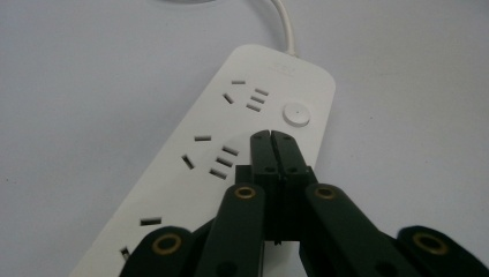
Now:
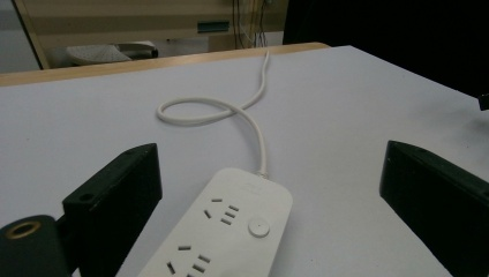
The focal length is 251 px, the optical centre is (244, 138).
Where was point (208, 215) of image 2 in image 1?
[228, 100]
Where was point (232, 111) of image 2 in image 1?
out of view
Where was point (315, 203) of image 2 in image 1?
[352, 94]
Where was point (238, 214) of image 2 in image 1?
[268, 99]
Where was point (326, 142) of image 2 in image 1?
[362, 25]
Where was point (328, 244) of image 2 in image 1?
[369, 138]
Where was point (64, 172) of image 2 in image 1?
[29, 56]
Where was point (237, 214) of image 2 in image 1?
[266, 99]
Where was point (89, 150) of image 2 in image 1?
[59, 30]
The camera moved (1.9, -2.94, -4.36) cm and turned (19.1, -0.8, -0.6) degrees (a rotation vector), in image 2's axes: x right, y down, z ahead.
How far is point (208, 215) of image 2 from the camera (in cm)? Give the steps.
In image 1: (228, 100)
Lens distortion: small
Corrected for the turn = (228, 100) rotated by (-19.1, 0.8, 0.6) degrees = (231, 184)
Parallax in y = 184 - 215 = -31 px
Pixels from centre = 184 - 138 = 46 px
Depth = (focal length * move down - pixels from centre * move ahead) / parallax = (251 * (-2.94) - 46 * (-4.36)) / (-31) = (-737.94 - (-200.56)) / (-31) = -537.38 / (-31) = 17.3 cm
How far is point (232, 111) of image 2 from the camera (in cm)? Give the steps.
In image 1: out of view, so can't triangulate
Depth ~ 33.0 cm
